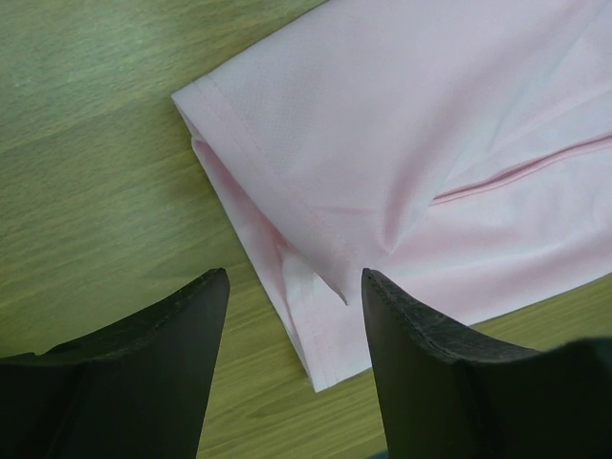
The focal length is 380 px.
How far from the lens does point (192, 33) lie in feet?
0.490

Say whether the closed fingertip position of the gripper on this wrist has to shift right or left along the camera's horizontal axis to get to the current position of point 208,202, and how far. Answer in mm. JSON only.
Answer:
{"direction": "left", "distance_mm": 43}

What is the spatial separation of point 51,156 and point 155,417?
5.21 inches

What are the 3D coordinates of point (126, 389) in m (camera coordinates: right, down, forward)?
(-0.033, 0.028, 0.066)

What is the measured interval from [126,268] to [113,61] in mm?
97

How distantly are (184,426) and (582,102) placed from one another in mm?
243

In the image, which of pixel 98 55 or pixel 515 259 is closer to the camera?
pixel 98 55

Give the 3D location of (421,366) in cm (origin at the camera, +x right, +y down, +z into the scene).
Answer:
(2.2, 2.5, 7.1)

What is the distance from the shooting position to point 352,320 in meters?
0.233

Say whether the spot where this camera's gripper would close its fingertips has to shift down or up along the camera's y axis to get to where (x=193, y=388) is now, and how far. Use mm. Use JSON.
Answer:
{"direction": "down", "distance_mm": 27}

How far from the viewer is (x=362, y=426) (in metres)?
0.301

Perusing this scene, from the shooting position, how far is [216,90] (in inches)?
5.97

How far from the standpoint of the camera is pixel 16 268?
0.579 feet

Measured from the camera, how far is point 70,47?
5.59 inches

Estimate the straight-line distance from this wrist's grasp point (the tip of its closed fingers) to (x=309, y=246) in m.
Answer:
0.023

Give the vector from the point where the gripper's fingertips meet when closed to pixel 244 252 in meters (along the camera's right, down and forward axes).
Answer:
(-0.029, -0.007, 0.052)

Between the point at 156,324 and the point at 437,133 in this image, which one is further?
the point at 437,133

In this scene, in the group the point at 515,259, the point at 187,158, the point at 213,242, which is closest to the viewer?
the point at 187,158

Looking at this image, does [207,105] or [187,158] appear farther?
[187,158]

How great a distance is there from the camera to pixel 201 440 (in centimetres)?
26.4

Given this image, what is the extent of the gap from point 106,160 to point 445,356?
16.0 centimetres

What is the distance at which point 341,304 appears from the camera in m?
0.224

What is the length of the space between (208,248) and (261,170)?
0.056m

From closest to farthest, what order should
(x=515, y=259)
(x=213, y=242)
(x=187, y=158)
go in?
(x=187, y=158)
(x=213, y=242)
(x=515, y=259)

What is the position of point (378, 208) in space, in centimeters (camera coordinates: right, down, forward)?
(3.7, -1.4, 19.7)

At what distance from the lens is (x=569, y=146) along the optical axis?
0.217 m

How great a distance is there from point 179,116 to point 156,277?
0.085 meters
